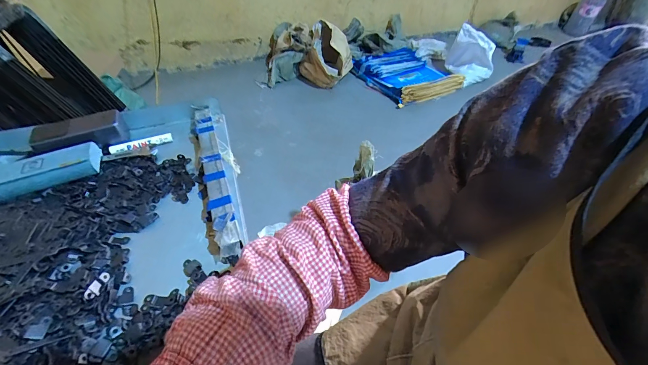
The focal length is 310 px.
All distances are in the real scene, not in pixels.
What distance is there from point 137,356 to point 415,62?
8.107ft

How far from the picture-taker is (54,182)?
45.7 cm

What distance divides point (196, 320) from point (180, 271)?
0.133m

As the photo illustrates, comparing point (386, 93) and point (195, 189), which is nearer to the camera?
point (195, 189)

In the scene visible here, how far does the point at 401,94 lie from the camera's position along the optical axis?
6.371ft

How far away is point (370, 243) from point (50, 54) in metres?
1.701

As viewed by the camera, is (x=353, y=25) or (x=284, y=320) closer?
(x=284, y=320)

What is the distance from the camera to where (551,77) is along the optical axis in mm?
197

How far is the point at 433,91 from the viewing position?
82.72 inches

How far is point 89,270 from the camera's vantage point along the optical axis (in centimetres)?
35.7

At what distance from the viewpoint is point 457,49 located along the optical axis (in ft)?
6.838

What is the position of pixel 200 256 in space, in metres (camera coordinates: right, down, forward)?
(-0.156, 0.093, 0.384)

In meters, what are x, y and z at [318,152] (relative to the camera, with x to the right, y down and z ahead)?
(-0.034, -0.190, 1.957)

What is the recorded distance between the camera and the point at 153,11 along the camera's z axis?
80.17 inches

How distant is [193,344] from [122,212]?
27.1 centimetres

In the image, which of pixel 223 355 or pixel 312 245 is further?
pixel 312 245

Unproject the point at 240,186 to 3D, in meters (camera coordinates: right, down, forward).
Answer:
(-0.500, 0.021, 1.820)

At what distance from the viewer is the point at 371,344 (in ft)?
1.562

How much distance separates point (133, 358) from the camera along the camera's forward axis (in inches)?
11.53

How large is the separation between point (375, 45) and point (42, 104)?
206.7cm

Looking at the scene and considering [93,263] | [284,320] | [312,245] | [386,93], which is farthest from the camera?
[386,93]

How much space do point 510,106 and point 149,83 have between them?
262.9cm

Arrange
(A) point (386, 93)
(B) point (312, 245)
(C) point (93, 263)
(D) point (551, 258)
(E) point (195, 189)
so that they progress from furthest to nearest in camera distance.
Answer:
(A) point (386, 93), (E) point (195, 189), (C) point (93, 263), (B) point (312, 245), (D) point (551, 258)
